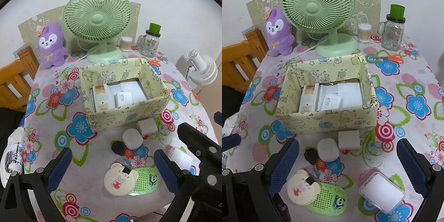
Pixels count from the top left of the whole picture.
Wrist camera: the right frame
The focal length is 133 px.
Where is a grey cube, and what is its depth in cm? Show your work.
Location: (349, 139)
Opposite edges: (338, 140), (359, 139)
Apparent span = √((359 − 338)² + (140 − 139)²) = 21 px
True span ≈ 4.6 cm
Depth = focal length × true span ÷ apparent span = 133 × 4.6 ÷ 21 = 29.1 cm
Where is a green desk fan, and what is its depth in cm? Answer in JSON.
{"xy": [318, 8], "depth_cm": 27.3}
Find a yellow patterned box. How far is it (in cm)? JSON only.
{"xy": [327, 122], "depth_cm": 25.8}
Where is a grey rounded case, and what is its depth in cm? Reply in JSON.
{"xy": [328, 149], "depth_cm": 27.0}
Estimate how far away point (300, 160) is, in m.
0.27
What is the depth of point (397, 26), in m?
0.39
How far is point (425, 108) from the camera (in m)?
0.33
